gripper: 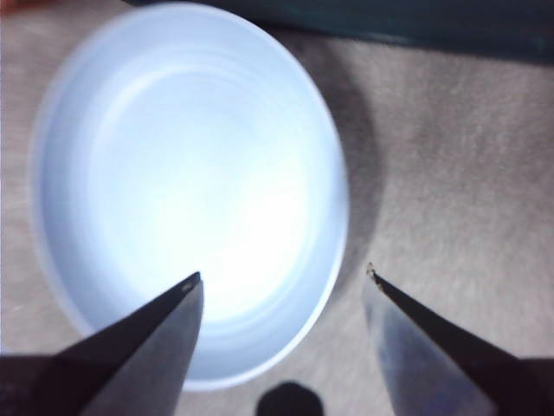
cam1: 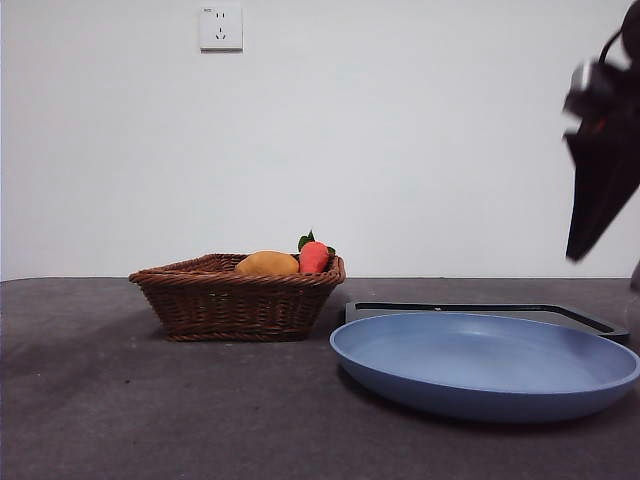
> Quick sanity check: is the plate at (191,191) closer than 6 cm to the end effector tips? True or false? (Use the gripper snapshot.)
False
